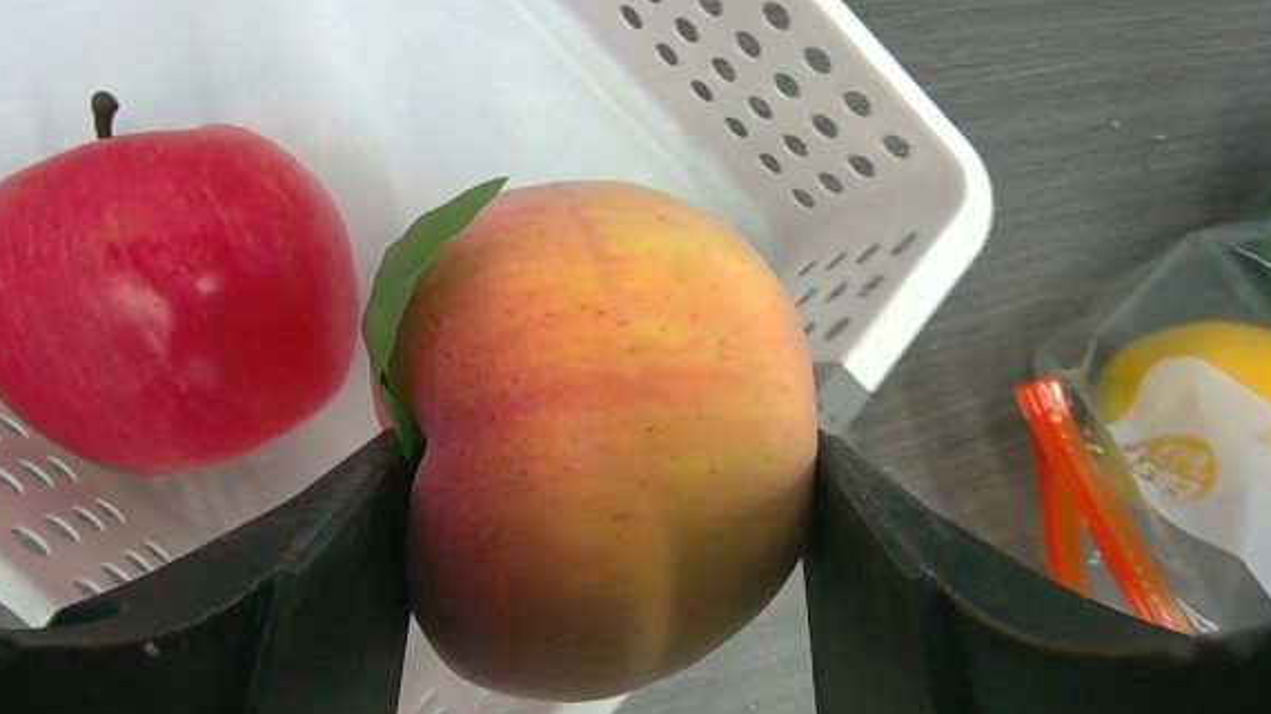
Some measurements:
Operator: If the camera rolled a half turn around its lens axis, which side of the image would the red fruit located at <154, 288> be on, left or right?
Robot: Right
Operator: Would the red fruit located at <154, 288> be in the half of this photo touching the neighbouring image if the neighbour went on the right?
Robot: No
